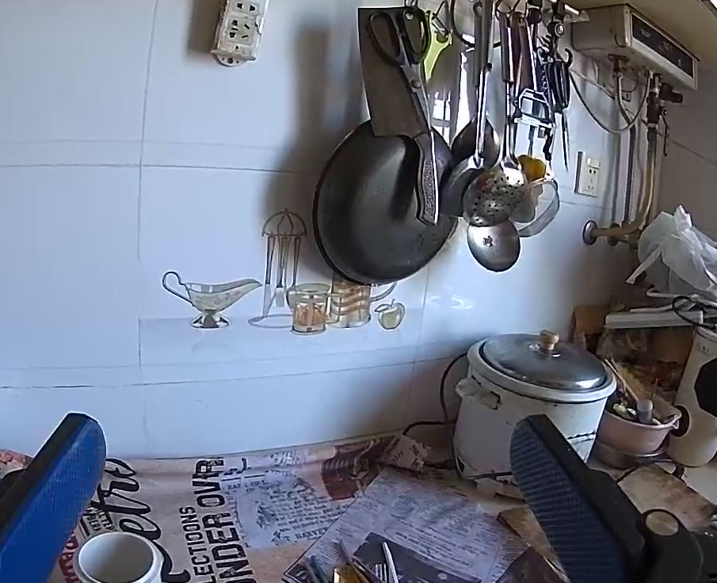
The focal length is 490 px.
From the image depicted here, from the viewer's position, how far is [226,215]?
610 millimetres

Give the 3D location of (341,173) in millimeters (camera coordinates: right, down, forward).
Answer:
(-20, -147, 598)

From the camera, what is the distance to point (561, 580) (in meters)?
0.516

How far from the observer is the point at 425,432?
841 mm

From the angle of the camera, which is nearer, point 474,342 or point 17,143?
point 17,143

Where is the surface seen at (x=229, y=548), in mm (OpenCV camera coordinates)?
(-159, 335, 553)

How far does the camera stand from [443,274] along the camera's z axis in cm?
79.9

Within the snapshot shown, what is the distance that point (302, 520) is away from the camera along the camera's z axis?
0.634 metres

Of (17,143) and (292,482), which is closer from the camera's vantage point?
(17,143)

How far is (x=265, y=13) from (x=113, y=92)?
0.730 feet

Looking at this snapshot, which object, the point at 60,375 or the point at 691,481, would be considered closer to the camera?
the point at 60,375

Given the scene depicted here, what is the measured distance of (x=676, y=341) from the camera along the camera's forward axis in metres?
0.878

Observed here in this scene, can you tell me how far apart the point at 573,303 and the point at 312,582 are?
2.553 feet

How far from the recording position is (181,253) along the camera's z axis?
1.954 ft

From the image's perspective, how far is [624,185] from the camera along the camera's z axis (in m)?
0.976

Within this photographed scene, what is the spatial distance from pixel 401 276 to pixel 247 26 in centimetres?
40.0

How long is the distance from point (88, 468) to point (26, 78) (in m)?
0.562
